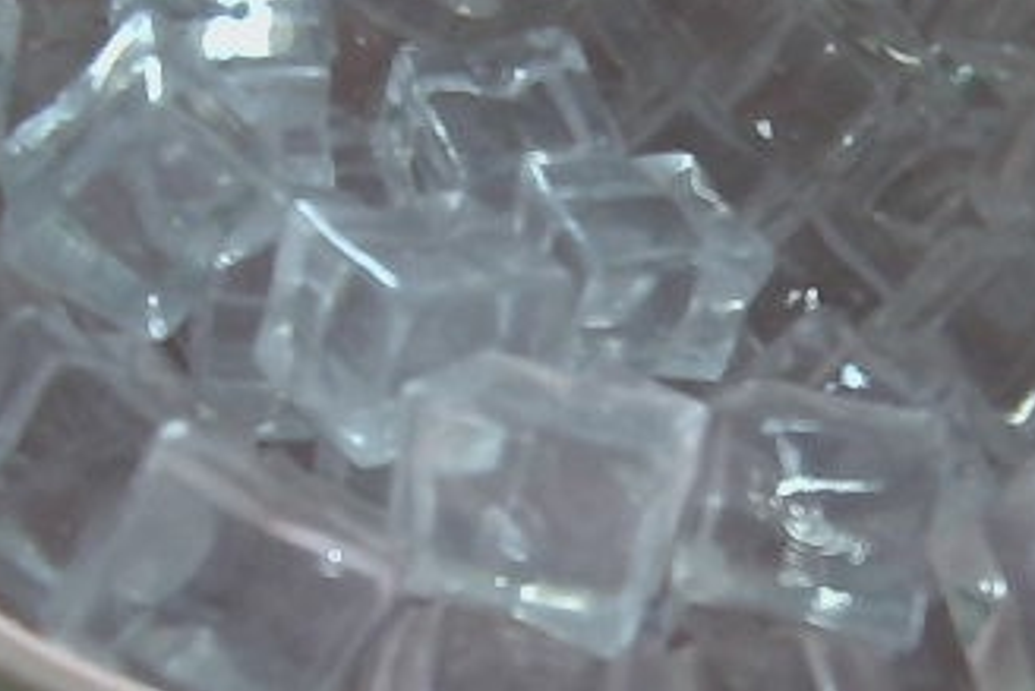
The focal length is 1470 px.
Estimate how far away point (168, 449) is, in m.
0.13
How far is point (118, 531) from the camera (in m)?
0.13
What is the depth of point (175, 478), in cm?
12.9
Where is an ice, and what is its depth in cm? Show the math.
Position in the image: (575, 405)
Edges: (400, 443), (669, 536)
Size in pixels = sqrt((669 - 400)^2 + (536 - 443)^2) = 285 px
Actual size: about 2.7 cm
Depth = focal length * actual size / size in pixels = 1470 * 2.7 / 285 = 13.9 cm
